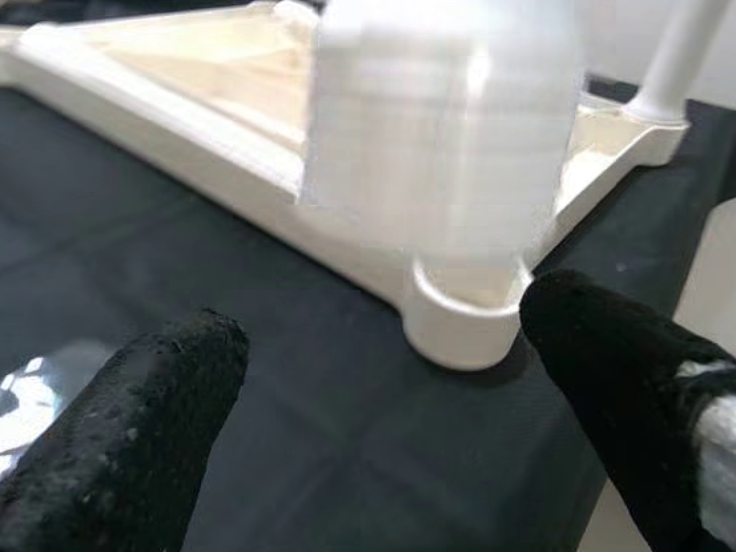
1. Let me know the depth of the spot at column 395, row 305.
0.278 m
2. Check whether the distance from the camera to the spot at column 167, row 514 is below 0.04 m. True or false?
false
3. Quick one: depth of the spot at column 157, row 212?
0.329 m
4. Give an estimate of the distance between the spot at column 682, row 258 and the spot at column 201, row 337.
0.349 m
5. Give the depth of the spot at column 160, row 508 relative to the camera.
0.066 m
